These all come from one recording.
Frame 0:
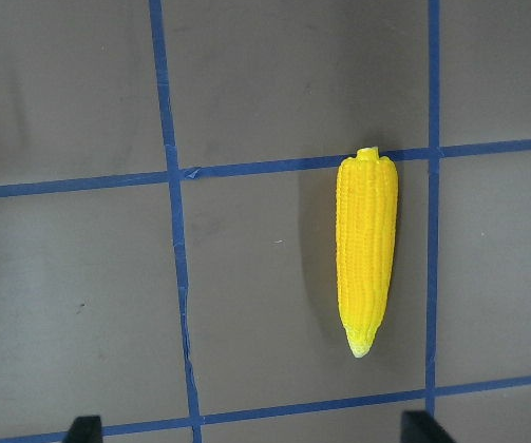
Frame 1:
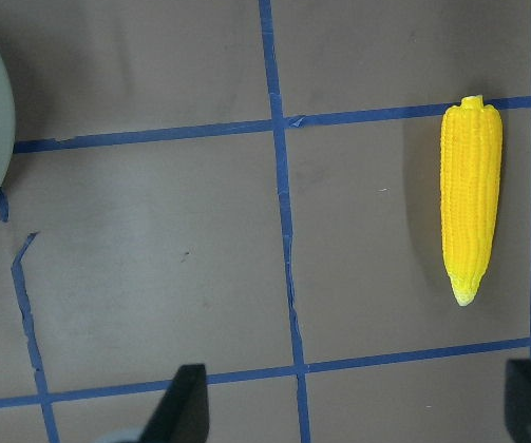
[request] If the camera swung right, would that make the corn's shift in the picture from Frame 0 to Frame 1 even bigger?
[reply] no
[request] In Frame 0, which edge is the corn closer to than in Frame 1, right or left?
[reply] left
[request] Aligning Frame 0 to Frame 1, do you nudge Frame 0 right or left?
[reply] right
